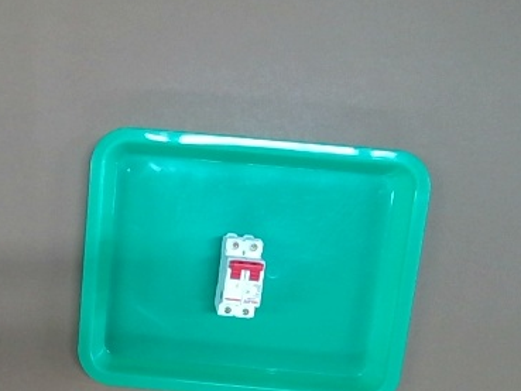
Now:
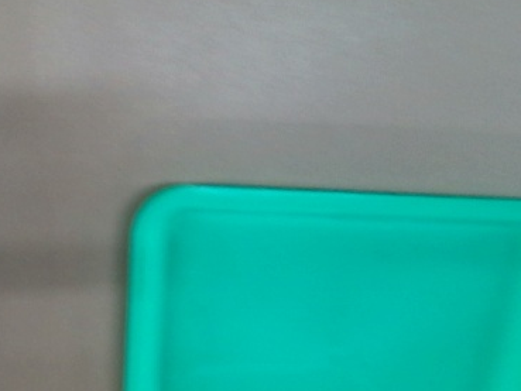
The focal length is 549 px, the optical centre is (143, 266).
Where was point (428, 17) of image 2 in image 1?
[296, 25]
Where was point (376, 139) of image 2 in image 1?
[265, 105]
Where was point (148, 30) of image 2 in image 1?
[110, 29]
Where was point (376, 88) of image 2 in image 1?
[263, 70]
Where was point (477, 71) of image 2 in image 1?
[333, 61]
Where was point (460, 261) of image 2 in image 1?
[335, 200]
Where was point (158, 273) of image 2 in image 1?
[111, 194]
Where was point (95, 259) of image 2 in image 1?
[68, 185]
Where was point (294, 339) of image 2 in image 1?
[213, 256]
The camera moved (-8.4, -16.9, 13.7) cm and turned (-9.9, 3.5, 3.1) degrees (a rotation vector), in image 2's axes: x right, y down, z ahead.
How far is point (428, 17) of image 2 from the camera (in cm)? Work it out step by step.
In image 1: (296, 25)
Lens distortion: small
Without the rotation = (296, 25) rotated by (9.9, -3.5, -3.1) degrees = (257, -102)
Shift in x = 257 - 428 = -171 px
Pixels from centre = 257 - 143 = 114 px
Depth = (focal length * move right - pixels from centre * move ahead) / shift = (549 * (-8.4) - 114 * 13.7) / (-171) = (-4611.6 - 1561.8) / (-171) = -6173.4 / (-171) = 36.1 cm
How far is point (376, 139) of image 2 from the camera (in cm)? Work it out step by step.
In image 1: (265, 105)
Lens distortion: small
Without the rotation = (265, 105) rotated by (9.9, -3.5, -3.1) degrees = (225, -8)
Shift in x = 225 - 376 = -151 px
Pixels from centre = 225 - 143 = 82 px
Depth = (focal length * move right - pixels from centre * move ahead) / shift = (549 * (-8.4) - 82 * 13.7) / (-151) = (-4611.6 - 1123.4) / (-151) = -5735 / (-151) = 38.0 cm
